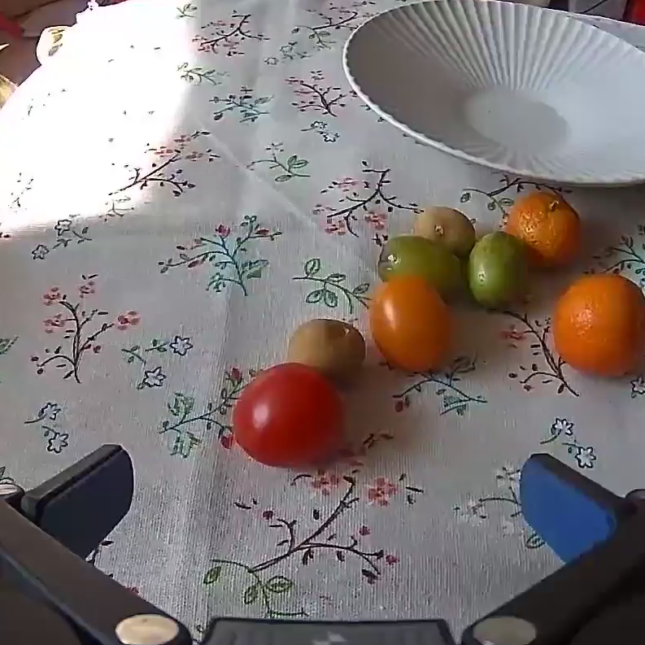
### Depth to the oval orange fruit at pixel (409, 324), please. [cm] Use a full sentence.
In this image, the depth of the oval orange fruit at pixel (409, 324) is roughly 22.4 cm.

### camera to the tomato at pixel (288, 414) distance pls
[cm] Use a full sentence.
The camera is separated from the tomato at pixel (288, 414) by 19.6 cm.

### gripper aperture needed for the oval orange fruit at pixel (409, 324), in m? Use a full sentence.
Edge to edge, the oval orange fruit at pixel (409, 324) spans 0.032 m.

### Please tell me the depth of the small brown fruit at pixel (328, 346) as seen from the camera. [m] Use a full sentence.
The camera sees the small brown fruit at pixel (328, 346) at a depth of 0.221 m.

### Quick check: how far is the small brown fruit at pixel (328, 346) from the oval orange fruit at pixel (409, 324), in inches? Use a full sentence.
A string stretched from the small brown fruit at pixel (328, 346) to the oval orange fruit at pixel (409, 324) would measure 1.2 in.

